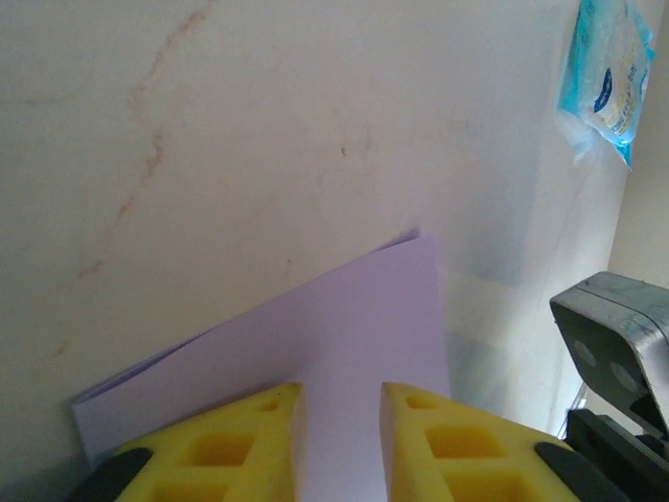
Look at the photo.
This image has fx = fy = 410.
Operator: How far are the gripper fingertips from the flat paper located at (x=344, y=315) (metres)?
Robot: 0.02 metres
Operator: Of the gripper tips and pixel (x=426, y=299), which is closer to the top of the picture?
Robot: pixel (x=426, y=299)
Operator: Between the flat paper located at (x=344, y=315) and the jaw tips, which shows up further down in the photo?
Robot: the jaw tips
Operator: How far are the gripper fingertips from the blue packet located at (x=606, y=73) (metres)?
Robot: 0.25 metres
